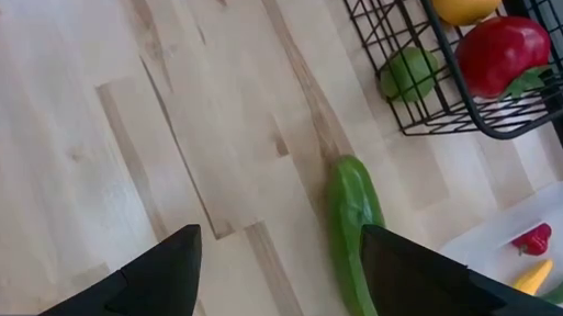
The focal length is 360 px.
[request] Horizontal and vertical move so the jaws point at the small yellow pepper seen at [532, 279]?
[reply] right 24.9 centimetres, down 14.5 centimetres
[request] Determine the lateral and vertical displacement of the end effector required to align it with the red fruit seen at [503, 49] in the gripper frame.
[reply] right 19.1 centimetres, up 5.6 centimetres
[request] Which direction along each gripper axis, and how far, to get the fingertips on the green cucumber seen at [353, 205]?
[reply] right 6.8 centimetres, down 6.2 centimetres, forward 16.5 centimetres
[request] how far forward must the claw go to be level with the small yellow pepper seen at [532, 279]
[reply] roughly 18.1 centimetres
